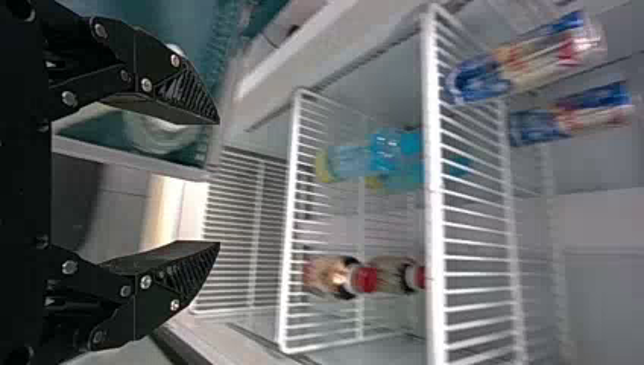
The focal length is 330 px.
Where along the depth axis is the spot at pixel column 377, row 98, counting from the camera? It's roughly 0.640 m from the lens.
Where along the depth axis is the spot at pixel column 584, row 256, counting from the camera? It's roughly 0.502 m from the lens.
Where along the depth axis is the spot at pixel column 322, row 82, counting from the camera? It's roughly 0.596 m from the lens.
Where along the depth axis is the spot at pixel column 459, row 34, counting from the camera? It's roughly 0.432 m from the lens.
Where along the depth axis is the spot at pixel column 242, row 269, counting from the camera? It's roughly 1.008 m from the lens.
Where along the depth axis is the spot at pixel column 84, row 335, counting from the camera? It's roughly 0.095 m from the lens.
